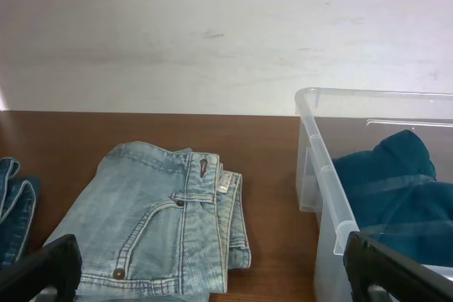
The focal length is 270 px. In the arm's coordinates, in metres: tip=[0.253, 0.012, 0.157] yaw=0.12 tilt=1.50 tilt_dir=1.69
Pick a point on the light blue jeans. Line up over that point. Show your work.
Light blue jeans: at (151, 219)
Spot straight below the gripper: below the image
Gap right in the image ≈ -0.068 m
Gap up in the image ≈ 0.154 m
Image right, in the arm's axes = (cos(yaw), sin(yaw)) = (cos(0.12), sin(0.12)) = (0.993, 0.120)
Image up, in the arm's axes = (-sin(yaw), cos(yaw)) = (-0.120, 0.993)
Move = gap right × image right + gap up × image up = -0.068 × (0.993, 0.120) + 0.154 × (-0.120, 0.993) = (-0.086, 0.145) m
Target = tip + move = (0.253, 0.012) + (-0.086, 0.145) = (0.167, 0.157) m
Distance to move = √((-0.086)² + 0.145²) = 0.169 m
Lined up already (within 0.02 m)? 0.169 ≥ 0.02, so no
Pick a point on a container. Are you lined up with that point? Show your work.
Container: at (373, 113)
Spot straight below the gripper: below the image
Gap right in the image ≈ 0.208 m
Gap up in the image ≈ 0.266 m
Image right, in the arm's axes = (cos(yaw), sin(yaw)) = (cos(0.12), sin(0.12)) = (0.993, 0.120)
Image up, in the arm's axes = (-sin(yaw), cos(yaw)) = (-0.120, 0.993)
Move = gap right × image right + gap up × image up = 0.208 × (0.993, 0.120) + 0.266 × (-0.120, 0.993) = (0.175, 0.289) m
Target = tip + move = (0.253, 0.012) + (0.175, 0.289) = (0.428, 0.301) m
Distance to move = √(0.175² + 0.289²) = 0.338 m
Lined up (within 0.02 m)? 0.338 ≥ 0.02, so no
